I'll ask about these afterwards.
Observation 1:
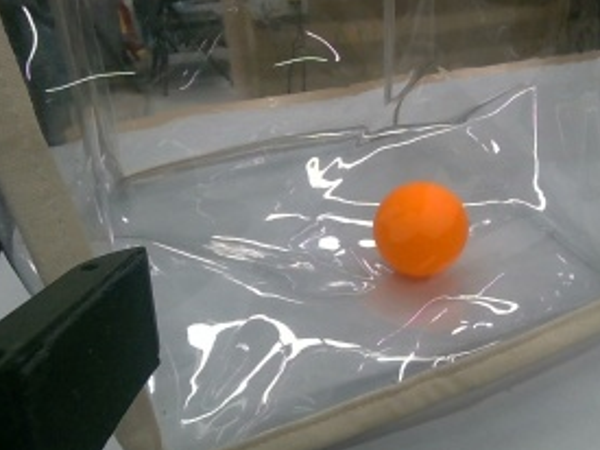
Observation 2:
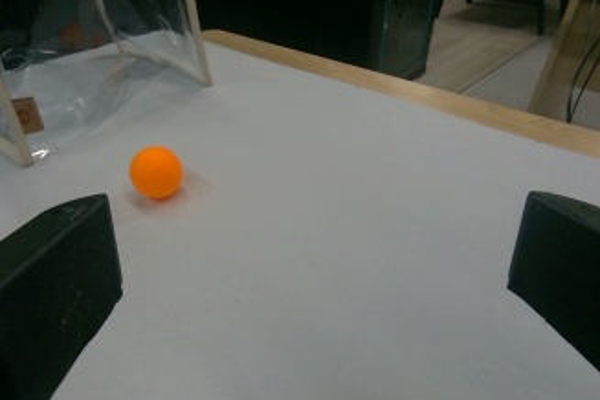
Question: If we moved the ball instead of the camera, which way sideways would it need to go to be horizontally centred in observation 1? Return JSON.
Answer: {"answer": "left"}

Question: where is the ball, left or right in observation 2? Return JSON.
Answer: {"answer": "left"}

